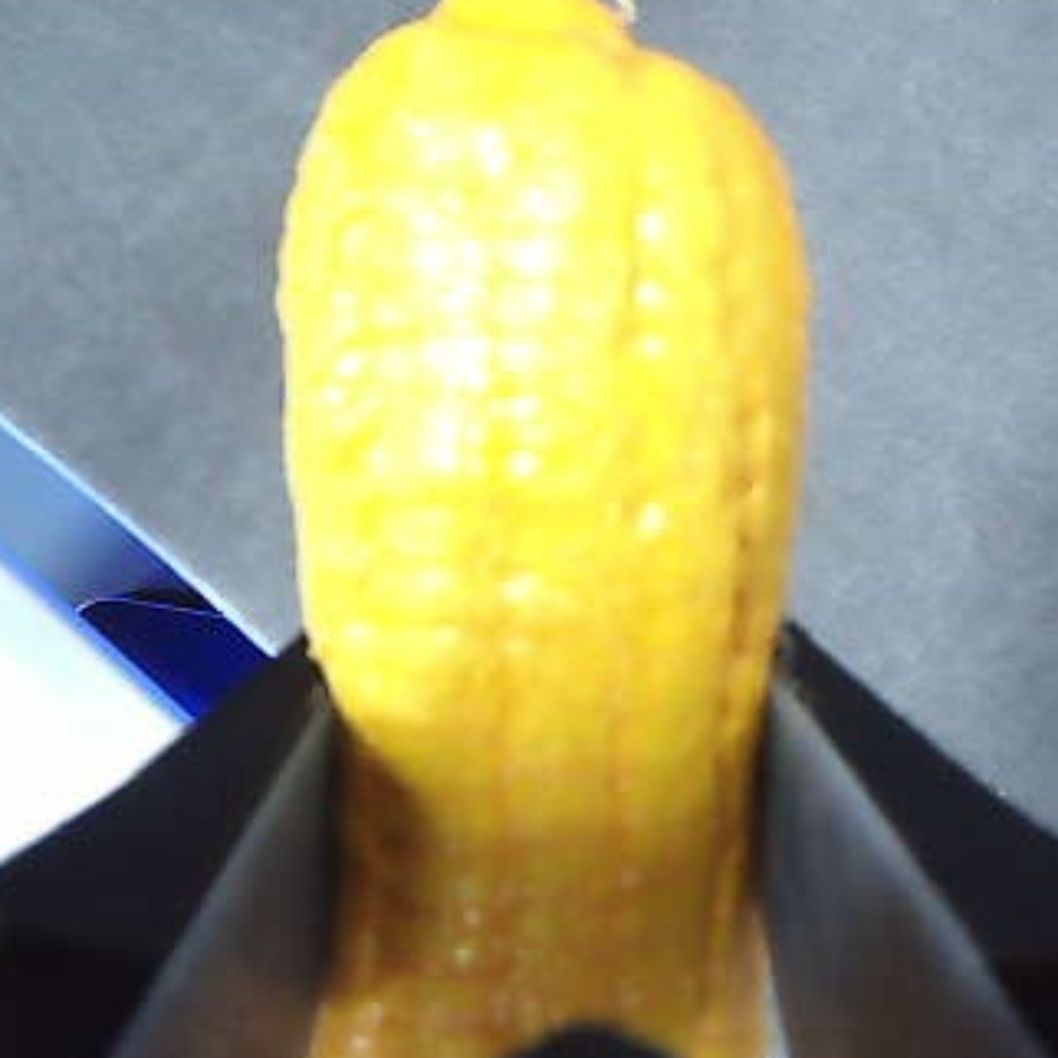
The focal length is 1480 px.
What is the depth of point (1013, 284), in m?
0.38
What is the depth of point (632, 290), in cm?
10.3
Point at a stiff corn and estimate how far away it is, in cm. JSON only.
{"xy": [543, 573], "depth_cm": 10.4}
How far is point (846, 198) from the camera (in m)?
0.39
